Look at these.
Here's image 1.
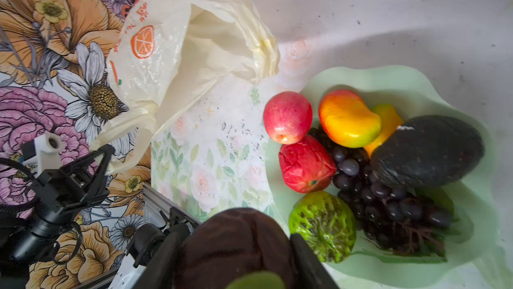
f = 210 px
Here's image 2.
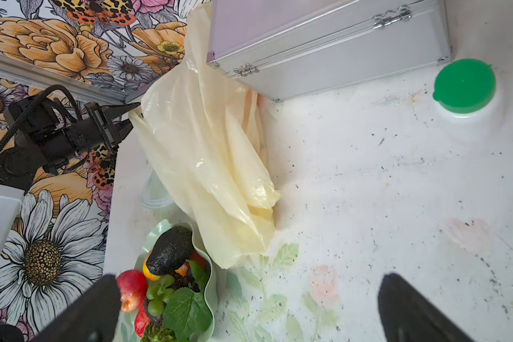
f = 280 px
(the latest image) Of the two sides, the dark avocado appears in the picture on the left.
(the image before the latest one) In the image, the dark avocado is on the right.
